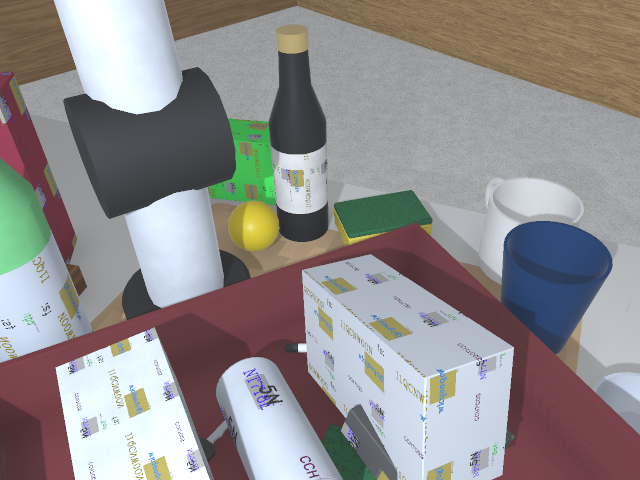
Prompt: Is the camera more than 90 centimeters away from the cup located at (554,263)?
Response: No.

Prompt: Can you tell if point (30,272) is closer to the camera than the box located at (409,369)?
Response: No.

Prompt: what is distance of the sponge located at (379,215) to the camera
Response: About 63.3 centimeters.

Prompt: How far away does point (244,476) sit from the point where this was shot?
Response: About 42.4 centimeters.

